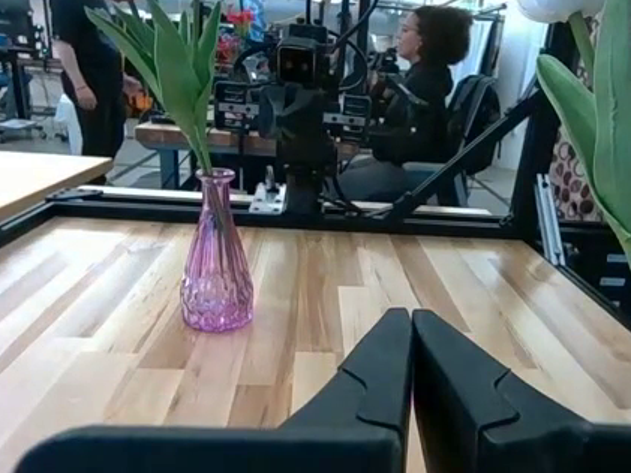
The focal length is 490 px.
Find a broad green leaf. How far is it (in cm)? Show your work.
Position in the image: (622, 178)
Endpoints: (605, 8), (628, 233)
Size in pixels = √((628 - 605)² + (233 - 8)²) = 226 px
Real size ≈ 7.7 cm
Depth = focal length × real size / size in pixels = 490 × 7.7 / 226 = 16.7 cm
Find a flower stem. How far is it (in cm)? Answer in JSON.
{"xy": [579, 26], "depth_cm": 16.7}
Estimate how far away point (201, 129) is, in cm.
39.8
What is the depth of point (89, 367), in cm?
38.7
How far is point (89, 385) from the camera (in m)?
0.367
